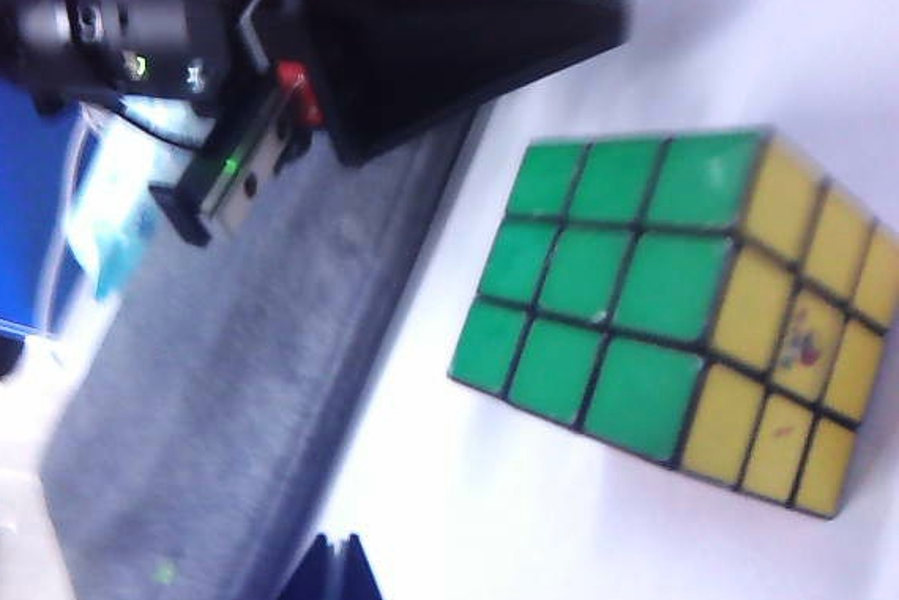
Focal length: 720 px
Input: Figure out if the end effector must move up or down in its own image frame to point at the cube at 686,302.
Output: In the wrist camera frame, the gripper points at the cube at 686,302 by going up.
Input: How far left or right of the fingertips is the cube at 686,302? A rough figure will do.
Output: The side-to-side move that centers the gripper on the cube at 686,302 is 5cm to the right.
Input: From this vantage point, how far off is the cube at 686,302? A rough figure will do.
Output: The depth at the cube at 686,302 is 12cm.
